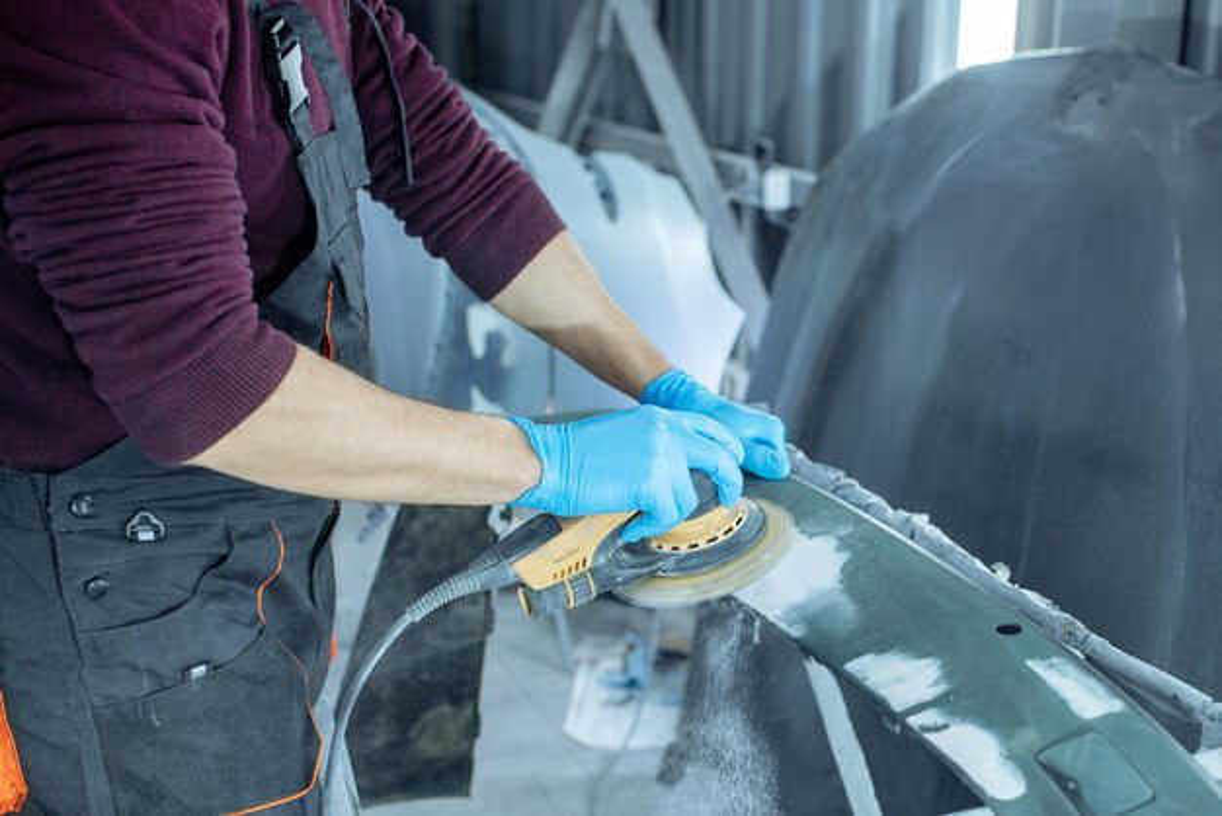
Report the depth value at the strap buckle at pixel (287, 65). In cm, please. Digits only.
149.9
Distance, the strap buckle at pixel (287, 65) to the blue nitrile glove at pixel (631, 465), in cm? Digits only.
40.0
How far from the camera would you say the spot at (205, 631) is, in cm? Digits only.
158.7
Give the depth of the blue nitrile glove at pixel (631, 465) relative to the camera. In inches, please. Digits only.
60.2
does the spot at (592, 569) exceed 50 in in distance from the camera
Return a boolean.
True
